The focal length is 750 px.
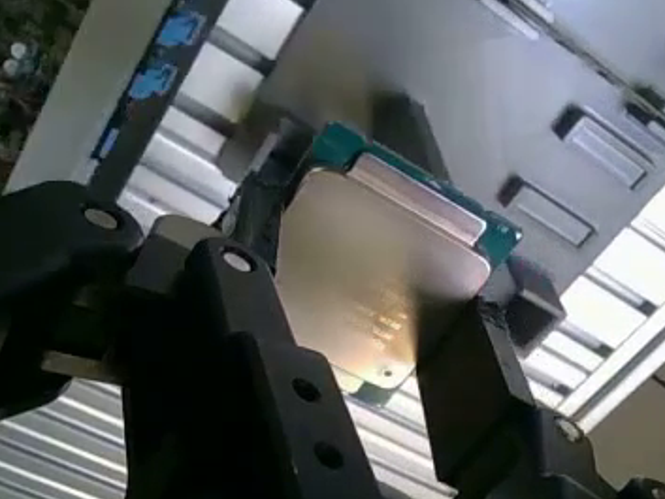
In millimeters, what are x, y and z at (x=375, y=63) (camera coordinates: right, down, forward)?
(22, -94, 383)

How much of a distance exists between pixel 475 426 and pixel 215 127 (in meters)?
0.301

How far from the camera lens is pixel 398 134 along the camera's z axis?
1.188ft

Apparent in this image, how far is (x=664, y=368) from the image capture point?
5.001 feet

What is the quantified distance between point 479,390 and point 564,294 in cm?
34.9

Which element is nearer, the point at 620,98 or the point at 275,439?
the point at 275,439

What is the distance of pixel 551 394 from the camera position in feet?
1.649

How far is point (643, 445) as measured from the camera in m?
1.657

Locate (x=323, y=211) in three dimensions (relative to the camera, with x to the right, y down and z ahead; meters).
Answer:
(-0.002, -0.007, 0.139)

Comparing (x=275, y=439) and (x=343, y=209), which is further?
(x=343, y=209)

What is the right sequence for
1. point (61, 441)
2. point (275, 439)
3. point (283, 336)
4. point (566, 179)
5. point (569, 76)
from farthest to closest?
point (61, 441) → point (566, 179) → point (569, 76) → point (283, 336) → point (275, 439)

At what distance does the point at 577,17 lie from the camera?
1.222ft

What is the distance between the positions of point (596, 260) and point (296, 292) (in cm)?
33.7

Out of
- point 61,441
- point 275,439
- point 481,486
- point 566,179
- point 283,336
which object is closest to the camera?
point 275,439

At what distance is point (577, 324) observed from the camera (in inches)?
18.68

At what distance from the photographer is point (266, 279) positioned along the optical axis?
0.356 ft

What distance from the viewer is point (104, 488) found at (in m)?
0.533

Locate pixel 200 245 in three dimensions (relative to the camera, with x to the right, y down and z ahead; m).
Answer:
(-0.019, 0.000, 0.111)

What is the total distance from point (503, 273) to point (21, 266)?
0.382m

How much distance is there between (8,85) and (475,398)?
311 millimetres

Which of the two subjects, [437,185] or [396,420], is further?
[396,420]

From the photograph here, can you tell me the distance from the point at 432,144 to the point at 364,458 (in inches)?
10.72

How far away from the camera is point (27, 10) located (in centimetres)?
34.9
